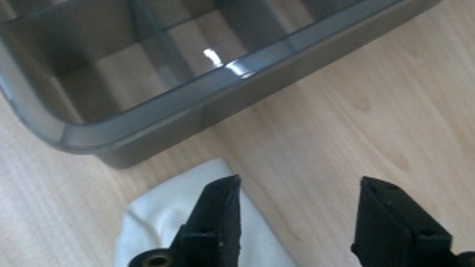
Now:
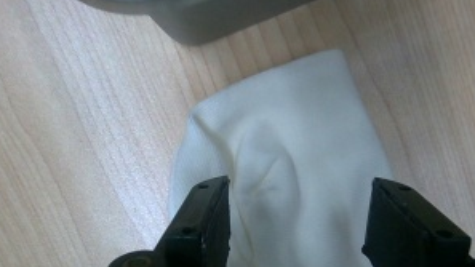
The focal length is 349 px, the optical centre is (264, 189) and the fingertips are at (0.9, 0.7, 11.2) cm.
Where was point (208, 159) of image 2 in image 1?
[141, 238]
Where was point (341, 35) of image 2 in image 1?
[222, 150]
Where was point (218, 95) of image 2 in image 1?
[143, 196]
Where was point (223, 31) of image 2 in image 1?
[143, 156]
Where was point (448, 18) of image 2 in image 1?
[286, 130]
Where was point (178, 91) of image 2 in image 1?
[115, 200]
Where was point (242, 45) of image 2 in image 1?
[157, 164]
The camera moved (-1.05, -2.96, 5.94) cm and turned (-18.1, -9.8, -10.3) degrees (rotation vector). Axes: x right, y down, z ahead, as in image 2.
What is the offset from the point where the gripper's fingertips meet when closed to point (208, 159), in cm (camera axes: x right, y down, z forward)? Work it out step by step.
Same point in image 1: (141, 238)
Lens distortion: small
With the camera's turn undone = (141, 238) rotated by (18.1, 9.8, 10.3) degrees = (207, 110)
Shift in y = 110 - 159 = -49 px
Pixels from centre = 110 - 189 = -79 px
Depth = (focal length * move down - pixels from centre * move ahead) / shift = (349 * (-2.96) - (-79) * 5.94) / (-49) = (-1033.04 - (-469.26)) / (-49) = -563.78 / (-49) = 11.5 cm
Right of the camera = (x - centre x) * depth / focal length = (208 - 264) * 11.5 / 349 = -1.8 cm
Down from the camera = (y - centre y) * depth / focal length = (159 - 189) * 11.5 / 349 = -1.0 cm
Offset = (right, down, depth) - fingertips = (-1.8, -1.0, 11.5) - (0.9, 0.7, 11.2) = (-2.7, -1.7, 0.3) cm
Between the fingers? maybe
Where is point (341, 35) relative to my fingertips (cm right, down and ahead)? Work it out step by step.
Same point in image 1: (222, 150)
Lens distortion: small
With the camera's turn undone = (222, 150) rotated by (18.1, 9.8, 10.3) degrees = (300, 29)
Shift in x = 300 - 341 = -41 px
Pixels from centre = 300 - 264 = 36 px
Depth = (focal length * move right - pixels from centre * move ahead) / shift = (349 * (-1.05) - 36 * 5.94) / (-41) = (-366.45 - 213.84) / (-41) = -580.29 / (-41) = 14.2 cm
Right of the camera = (x - centre x) * depth / focal length = (341 - 264) * 14.2 / 349 = 3.1 cm
Down from the camera = (y - centre y) * depth / focal length = (35 - 189) * 14.2 / 349 = -6.3 cm
Offset = (right, down, depth) - fingertips = (3.1, -6.3, 14.2) - (0.9, 0.7, 11.2) = (2.2, -7.0, 3.0) cm
Between the fingers? no
